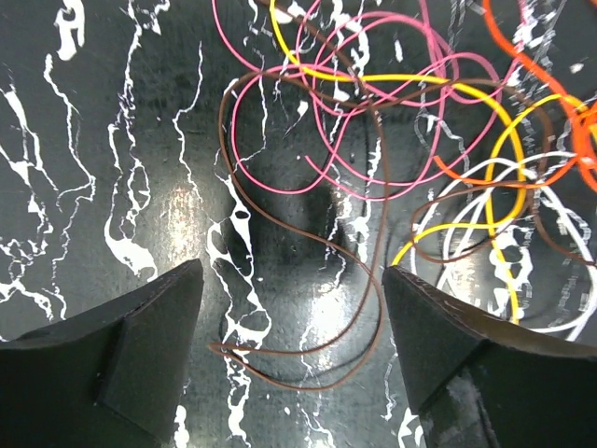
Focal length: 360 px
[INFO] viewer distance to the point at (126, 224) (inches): 8
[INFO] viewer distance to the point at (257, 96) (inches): 8
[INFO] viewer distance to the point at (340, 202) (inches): 8
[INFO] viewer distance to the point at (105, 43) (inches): 7
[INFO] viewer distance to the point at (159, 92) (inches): 7
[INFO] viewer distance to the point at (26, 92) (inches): 7
